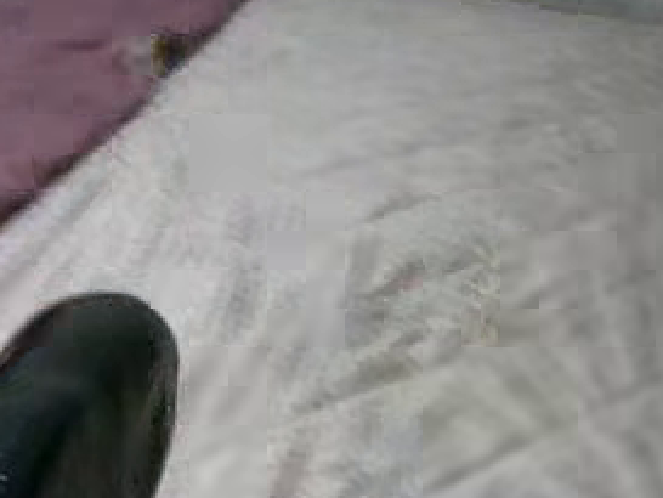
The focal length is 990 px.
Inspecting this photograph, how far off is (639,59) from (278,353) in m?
0.785

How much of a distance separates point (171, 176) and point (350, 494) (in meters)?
0.399

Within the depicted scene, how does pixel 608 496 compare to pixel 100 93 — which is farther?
pixel 100 93

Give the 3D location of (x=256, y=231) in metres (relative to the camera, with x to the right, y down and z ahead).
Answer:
(-0.054, -0.012, 0.749)

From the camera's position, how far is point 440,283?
0.696 m

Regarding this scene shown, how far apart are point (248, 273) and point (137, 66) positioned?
0.379m

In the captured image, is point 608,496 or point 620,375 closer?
point 608,496

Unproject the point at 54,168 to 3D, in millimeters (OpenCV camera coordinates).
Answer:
(-216, -62, 809)

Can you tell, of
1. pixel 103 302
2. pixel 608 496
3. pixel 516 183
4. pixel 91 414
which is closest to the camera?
pixel 91 414

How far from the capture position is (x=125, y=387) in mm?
88

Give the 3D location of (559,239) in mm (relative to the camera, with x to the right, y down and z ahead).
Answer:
(179, -8, 762)

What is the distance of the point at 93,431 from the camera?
7.8cm

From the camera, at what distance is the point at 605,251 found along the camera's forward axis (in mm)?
749

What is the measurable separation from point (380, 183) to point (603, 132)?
27.4 cm

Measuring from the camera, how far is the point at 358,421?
55.4 cm

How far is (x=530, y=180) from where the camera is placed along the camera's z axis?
2.814ft

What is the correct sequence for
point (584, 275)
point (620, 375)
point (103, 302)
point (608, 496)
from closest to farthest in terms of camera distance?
point (103, 302) → point (608, 496) → point (620, 375) → point (584, 275)

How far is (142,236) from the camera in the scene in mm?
733

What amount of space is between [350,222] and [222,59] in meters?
0.382

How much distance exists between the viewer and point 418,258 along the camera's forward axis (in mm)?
723

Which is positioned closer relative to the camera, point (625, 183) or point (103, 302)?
point (103, 302)

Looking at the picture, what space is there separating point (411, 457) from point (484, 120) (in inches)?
20.45

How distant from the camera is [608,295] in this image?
689 millimetres
